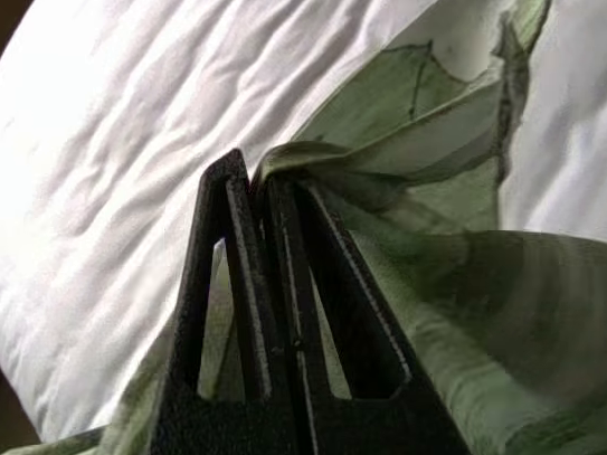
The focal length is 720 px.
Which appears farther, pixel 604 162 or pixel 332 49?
pixel 332 49

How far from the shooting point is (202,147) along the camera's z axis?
0.571 m

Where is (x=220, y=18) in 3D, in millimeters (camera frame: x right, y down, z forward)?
(-71, -177, 601)

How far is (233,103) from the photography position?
565 millimetres

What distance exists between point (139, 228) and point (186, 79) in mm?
133

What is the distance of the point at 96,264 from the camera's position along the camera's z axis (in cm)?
60.1

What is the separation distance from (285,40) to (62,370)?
326 mm

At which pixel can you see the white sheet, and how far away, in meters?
(211, 24), 0.607 meters

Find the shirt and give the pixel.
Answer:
[447,135]

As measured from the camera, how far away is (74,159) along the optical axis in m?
0.662

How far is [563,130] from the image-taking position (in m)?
0.413

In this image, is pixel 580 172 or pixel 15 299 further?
pixel 15 299

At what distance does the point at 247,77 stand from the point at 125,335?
0.737ft

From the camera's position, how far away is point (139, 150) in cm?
61.2

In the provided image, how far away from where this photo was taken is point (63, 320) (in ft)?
1.979

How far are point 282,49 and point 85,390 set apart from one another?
1.018 feet

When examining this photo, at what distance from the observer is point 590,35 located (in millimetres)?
420

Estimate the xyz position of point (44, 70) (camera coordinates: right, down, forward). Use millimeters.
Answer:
(-280, -169, 744)
